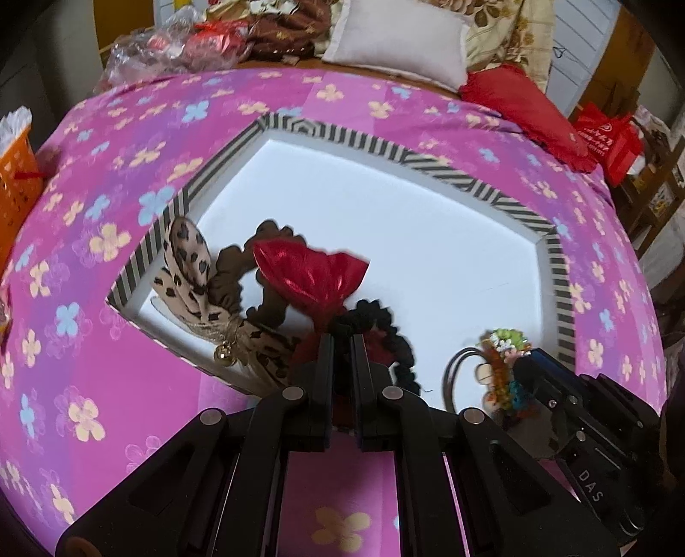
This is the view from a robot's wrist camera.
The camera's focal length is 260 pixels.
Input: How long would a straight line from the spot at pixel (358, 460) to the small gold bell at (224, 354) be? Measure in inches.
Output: 4.0
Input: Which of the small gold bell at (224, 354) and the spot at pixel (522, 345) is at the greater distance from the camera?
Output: spot at pixel (522, 345)
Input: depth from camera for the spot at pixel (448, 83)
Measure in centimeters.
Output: 52.1
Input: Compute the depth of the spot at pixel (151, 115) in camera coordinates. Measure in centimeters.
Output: 27.9
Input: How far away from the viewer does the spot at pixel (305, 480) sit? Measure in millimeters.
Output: 122
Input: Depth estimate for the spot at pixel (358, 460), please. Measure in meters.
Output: 0.132
